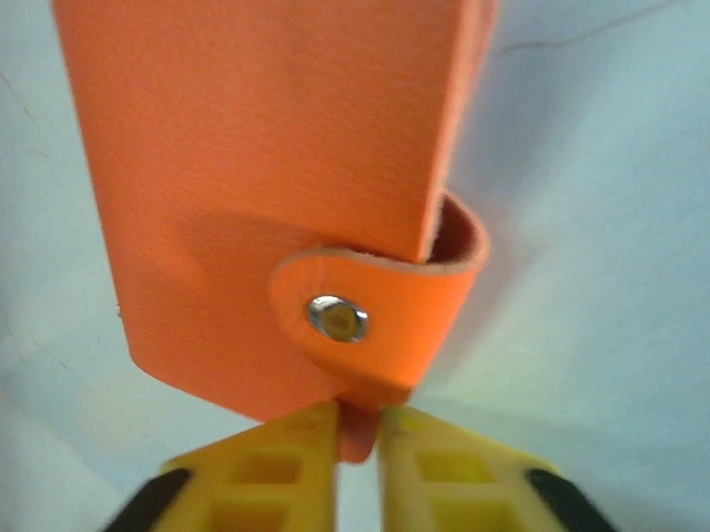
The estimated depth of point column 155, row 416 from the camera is 16.8 centimetres.
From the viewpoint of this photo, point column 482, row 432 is 9.1 centimetres away.
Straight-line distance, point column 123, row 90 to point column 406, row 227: 4.8 centimetres.
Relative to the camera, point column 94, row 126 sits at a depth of 7.3 centimetres.
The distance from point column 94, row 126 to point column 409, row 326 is 6.2 centimetres.
